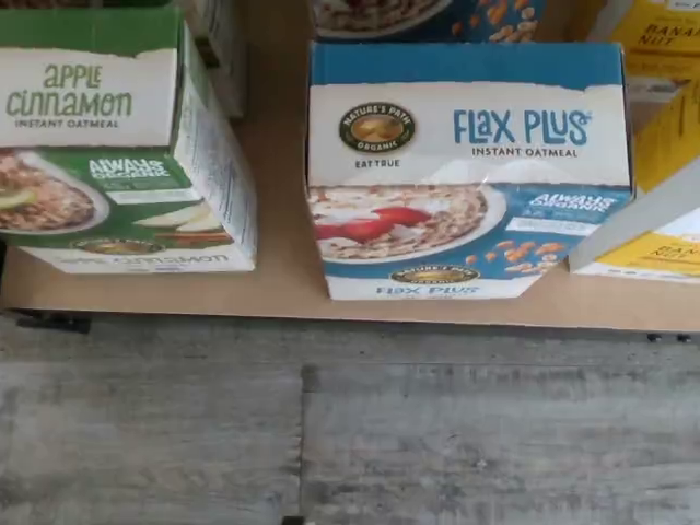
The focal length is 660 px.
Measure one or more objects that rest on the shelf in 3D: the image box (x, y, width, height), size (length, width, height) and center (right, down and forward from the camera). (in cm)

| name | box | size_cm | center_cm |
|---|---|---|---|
| blue oatmeal box | [307, 44, 325, 256] | [12.0, 7.3, 20.5] | [4.7, -2.8, 35.1] |

